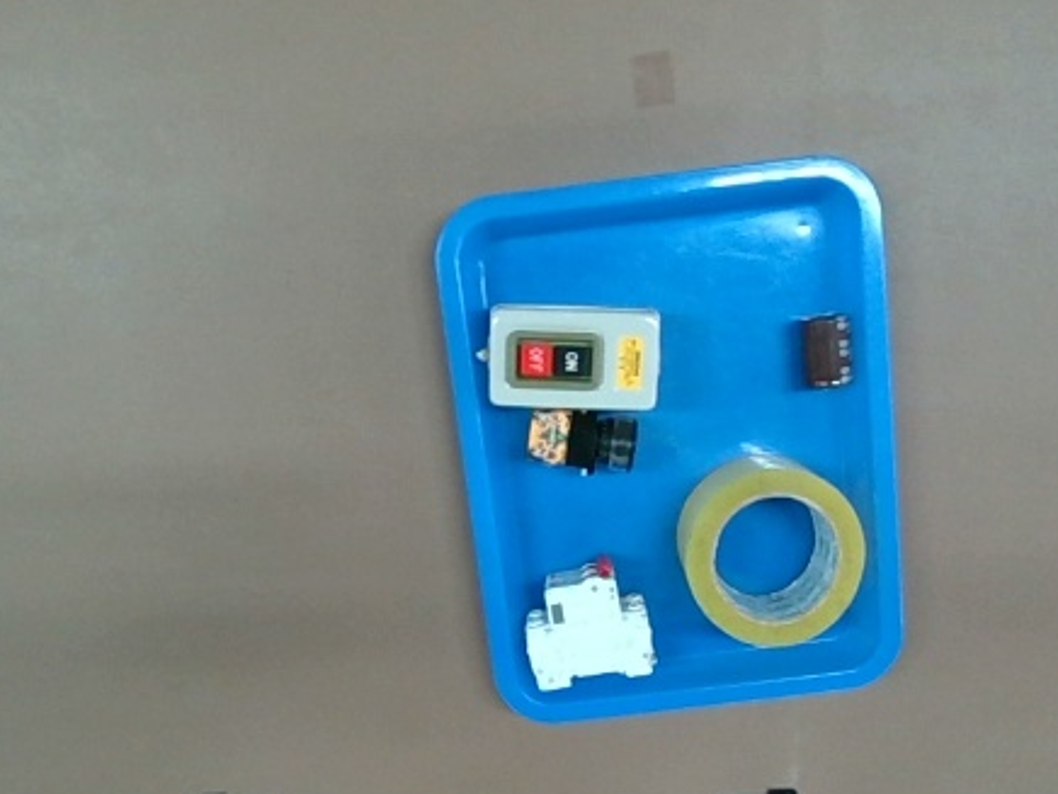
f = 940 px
1. How far off is the tape at [782, 617] from whoever took this picture?
A) 5.1 in
B) 23.1 in
C) 10.8 in
D) 2.4 in
B) 23.1 in
2. Depth to the blue tray, please.
A) 41.4 in
B) 22.8 in
B) 22.8 in
3. Width of the blue tray please.
A) 10.3 in
B) 5.8 in
C) 3.2 in
A) 10.3 in
4. Width of the tape at [782, 617] please.
A) 2.5 in
B) 4.6 in
B) 4.6 in
5. Can you estimate how far the tape at [782, 617] is from the blue tray at [738, 253]?
A) 46.2 in
B) 15.4 in
C) 26.7 in
D) 8.9 in
D) 8.9 in
